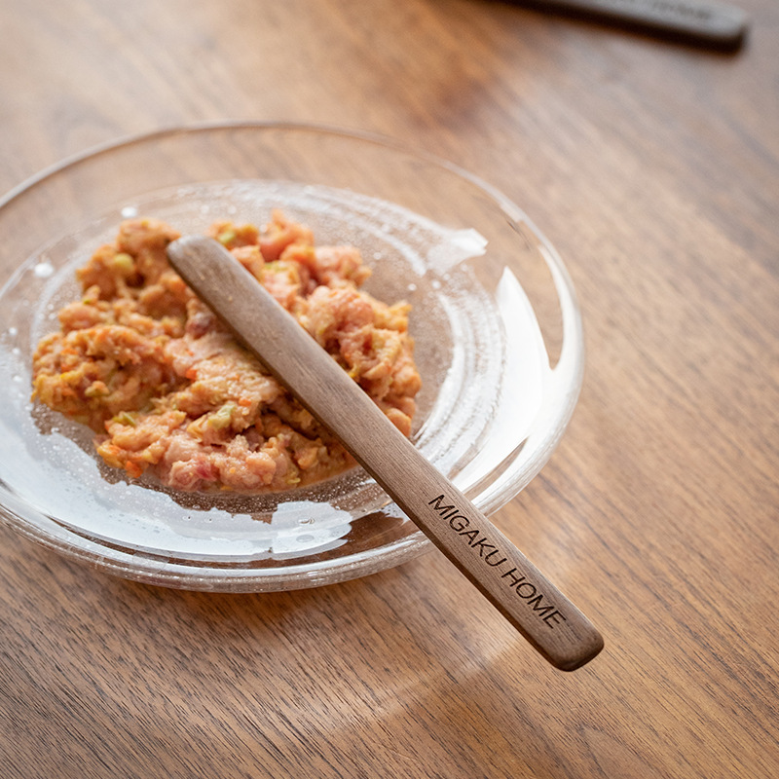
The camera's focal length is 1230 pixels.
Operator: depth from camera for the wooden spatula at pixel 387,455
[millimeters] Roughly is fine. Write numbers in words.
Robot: three hundred twenty-four millimetres
